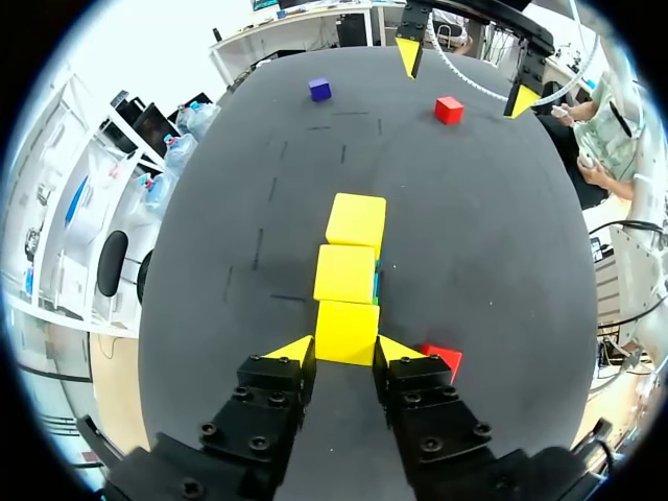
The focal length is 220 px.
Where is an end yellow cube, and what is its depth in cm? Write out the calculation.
Position in the image: (347, 332)
Edges: (315, 330), (375, 336)
Apparent span = √((375 − 315)² + (336 − 330)²) = 60 px
True span ≈ 3.1 cm
Depth = focal length × true span / apparent span = 220 × 3.1 / 60 = 11.4 cm
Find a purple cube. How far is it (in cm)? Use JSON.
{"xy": [320, 91], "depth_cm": 28.8}
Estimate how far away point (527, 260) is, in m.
0.18
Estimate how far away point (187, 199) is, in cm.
27.4
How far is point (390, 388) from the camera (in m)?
0.07
